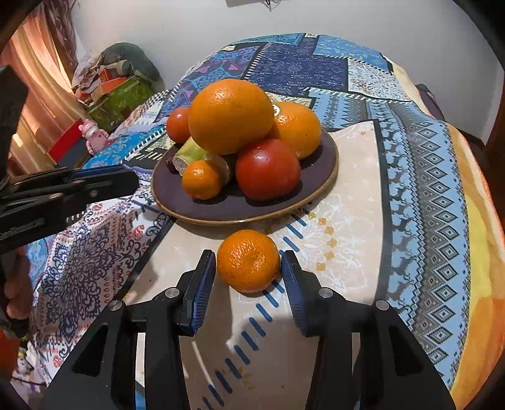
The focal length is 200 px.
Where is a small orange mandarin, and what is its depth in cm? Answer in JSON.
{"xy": [248, 260], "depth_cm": 10.1}
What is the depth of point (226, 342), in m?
0.095
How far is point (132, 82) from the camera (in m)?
1.076
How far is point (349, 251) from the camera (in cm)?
11.0
